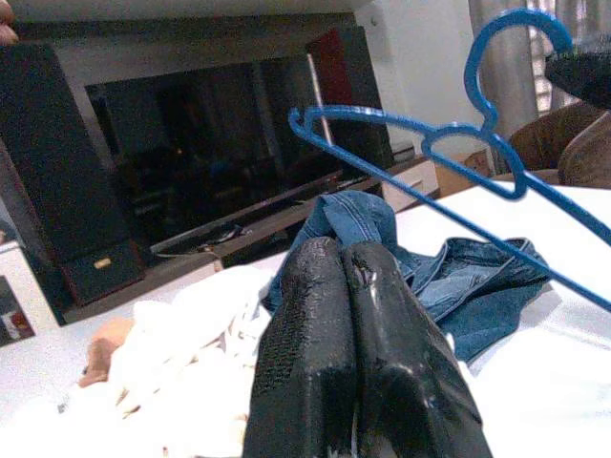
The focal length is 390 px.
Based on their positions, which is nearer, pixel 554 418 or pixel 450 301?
pixel 554 418

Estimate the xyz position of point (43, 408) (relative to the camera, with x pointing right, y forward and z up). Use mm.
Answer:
(-314, 455, -214)

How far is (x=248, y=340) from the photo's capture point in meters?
0.364

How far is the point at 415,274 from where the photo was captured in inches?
17.66

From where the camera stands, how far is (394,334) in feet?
0.205

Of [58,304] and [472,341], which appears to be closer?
[472,341]

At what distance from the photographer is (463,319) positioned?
33.4 centimetres

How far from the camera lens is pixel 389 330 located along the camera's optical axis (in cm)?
6.3

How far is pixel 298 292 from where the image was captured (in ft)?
0.234

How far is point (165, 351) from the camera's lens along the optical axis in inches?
14.22

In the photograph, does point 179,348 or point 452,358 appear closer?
point 452,358

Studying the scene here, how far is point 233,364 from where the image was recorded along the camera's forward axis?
33.4cm

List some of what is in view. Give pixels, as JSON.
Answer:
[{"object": "hanger", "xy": [449, 157]}]

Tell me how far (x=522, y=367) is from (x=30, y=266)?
1.272m

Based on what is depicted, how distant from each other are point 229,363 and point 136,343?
4.61 inches

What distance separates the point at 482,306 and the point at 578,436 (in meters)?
0.126

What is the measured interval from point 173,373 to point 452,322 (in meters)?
0.245

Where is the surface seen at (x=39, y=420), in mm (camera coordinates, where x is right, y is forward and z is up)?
(-300, 429, -215)
